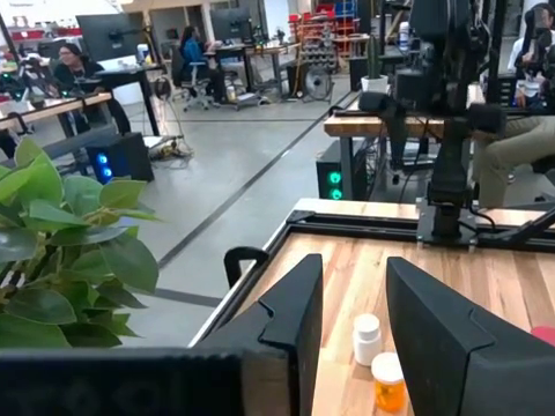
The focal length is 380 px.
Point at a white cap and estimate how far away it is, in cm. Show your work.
Pixel: (385, 364)
Edges: (382, 352), (390, 384)
Span in the image = √((390 − 382)² + (384 − 352)²) = 33 px
Actual span ≈ 4.1 cm
Distance = focal length × actual span ÷ span in the image = 380 × 4.1 ÷ 33 = 47.2 cm
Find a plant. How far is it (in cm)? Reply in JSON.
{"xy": [51, 259], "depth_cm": 20.3}
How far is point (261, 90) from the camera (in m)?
6.62
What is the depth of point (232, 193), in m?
3.38
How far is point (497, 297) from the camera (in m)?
0.67
